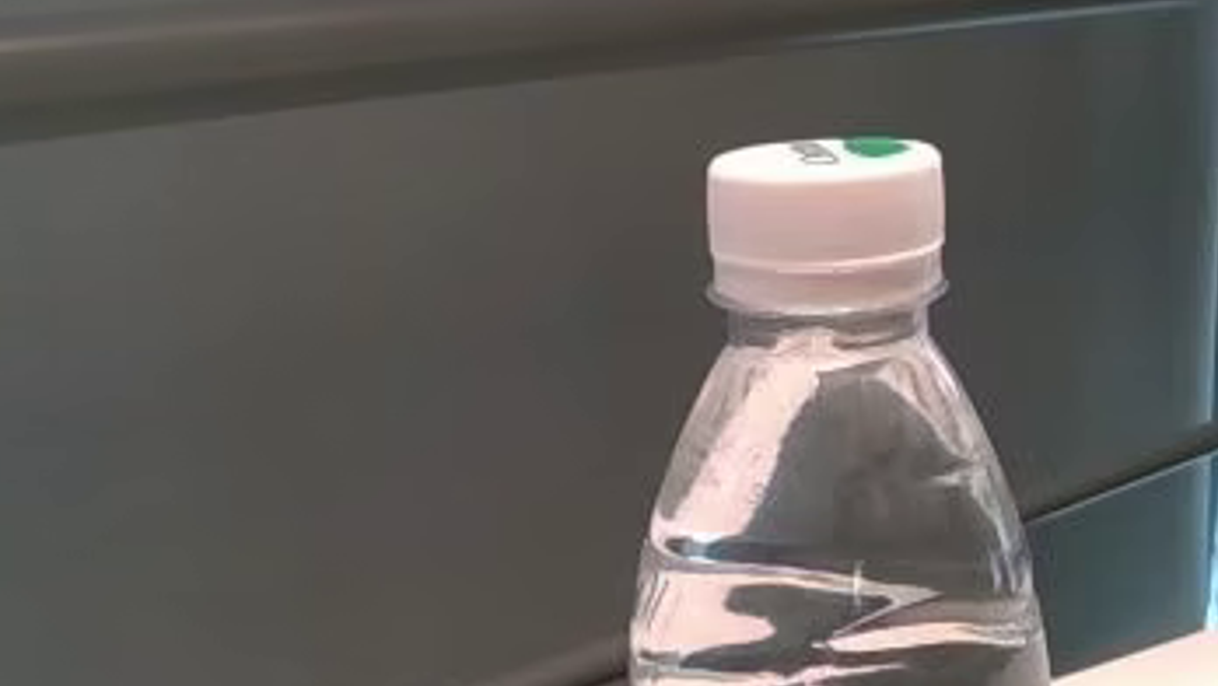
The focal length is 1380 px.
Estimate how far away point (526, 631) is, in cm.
98.7
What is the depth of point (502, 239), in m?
0.890
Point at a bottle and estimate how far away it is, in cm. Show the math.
Position in the image: (838, 638)
Opposite edges: (631, 628), (1041, 628)
Apparent span = 1041 − 631 = 410 px
Actual span ≈ 5.8 cm
Distance from the camera = focal length × actual span / apparent span = 1380 × 5.8 / 410 = 19.5 cm
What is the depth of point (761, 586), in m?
0.186
